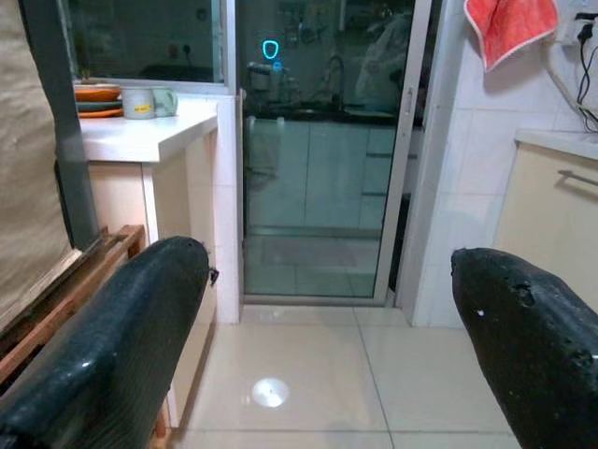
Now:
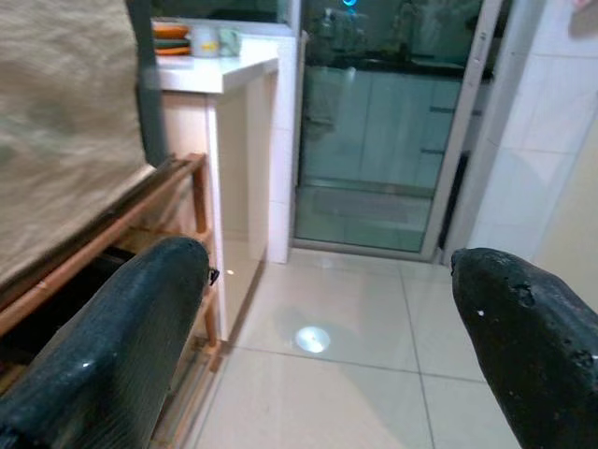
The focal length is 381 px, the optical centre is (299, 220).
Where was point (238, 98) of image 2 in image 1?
[177, 162]
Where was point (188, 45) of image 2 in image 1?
[119, 106]
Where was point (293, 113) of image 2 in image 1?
[235, 168]
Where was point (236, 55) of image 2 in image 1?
[173, 115]
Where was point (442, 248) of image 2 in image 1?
[394, 290]
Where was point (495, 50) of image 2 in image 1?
[422, 102]
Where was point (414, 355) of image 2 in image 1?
[380, 411]
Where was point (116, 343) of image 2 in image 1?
on the gripper
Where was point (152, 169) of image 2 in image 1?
[80, 254]
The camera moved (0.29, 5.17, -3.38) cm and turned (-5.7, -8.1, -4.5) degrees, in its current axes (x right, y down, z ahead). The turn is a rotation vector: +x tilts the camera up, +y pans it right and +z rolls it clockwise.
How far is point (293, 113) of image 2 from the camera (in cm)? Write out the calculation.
In image 1: (235, 168)
Lens distortion: small
Corrected for the turn = (235, 168) rotated by (5.7, 8.1, 4.5) degrees = (295, 127)
Shift in y = 127 - 113 = 14 px
Pixels from centre = 127 - 220 = -93 px
Depth = (focal length * move down - pixels from centre * move ahead) / shift = (381 * 5.17 - (-93) * (-3.38)) / 14 = (1969.77 - 314.34) / 14 = 1655.43 / 14 = 118.2 cm
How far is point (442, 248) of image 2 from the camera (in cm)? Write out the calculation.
In image 1: (394, 290)
Lens distortion: small
Corrected for the turn = (394, 290) rotated by (5.7, 8.1, 4.5) degrees = (447, 263)
Shift in y = 263 - 248 = 15 px
Pixels from centre = 263 - 220 = 43 px
Depth = (focal length * move down - pixels from centre * move ahead) / shift = (381 * 5.17 - 43 * (-3.38)) / 15 = (1969.77 - (-145.34)) / 15 = 2115.11 / 15 = 141.0 cm
